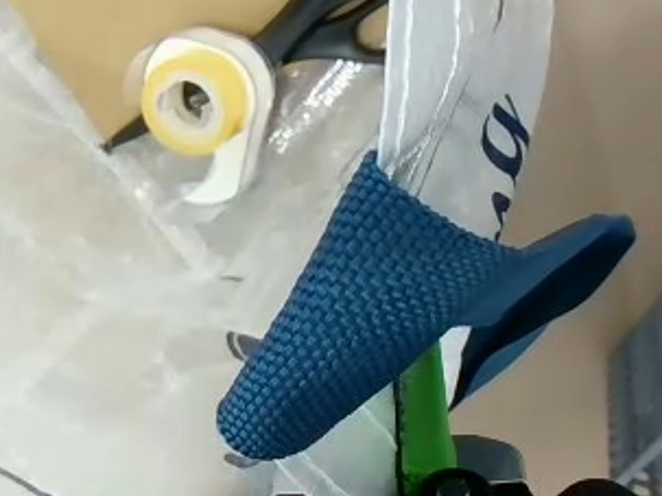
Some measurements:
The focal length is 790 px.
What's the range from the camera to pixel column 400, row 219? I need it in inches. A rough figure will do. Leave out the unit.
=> 4
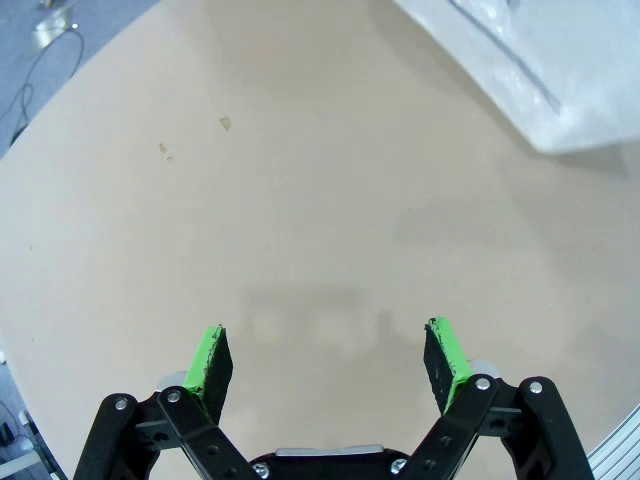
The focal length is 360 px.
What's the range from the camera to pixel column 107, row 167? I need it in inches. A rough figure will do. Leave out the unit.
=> 11
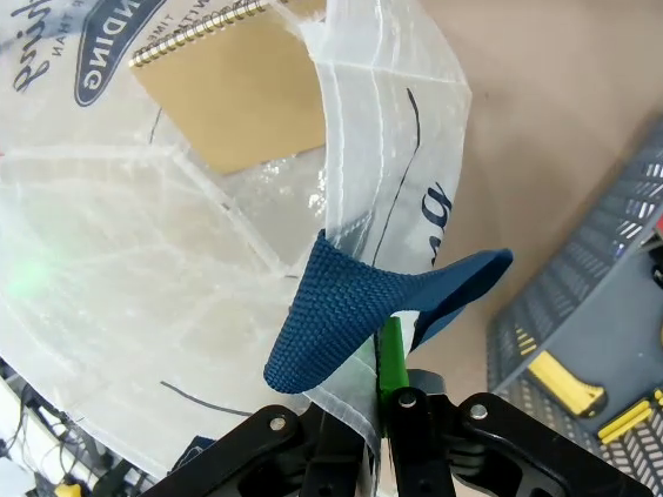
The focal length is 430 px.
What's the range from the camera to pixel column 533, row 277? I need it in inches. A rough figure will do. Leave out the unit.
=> 13
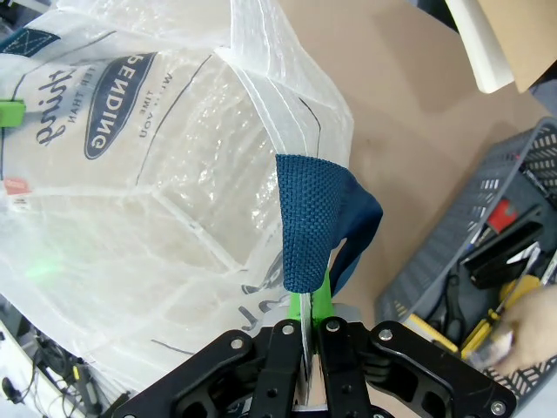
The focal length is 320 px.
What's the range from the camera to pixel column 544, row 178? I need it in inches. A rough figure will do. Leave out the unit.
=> 12
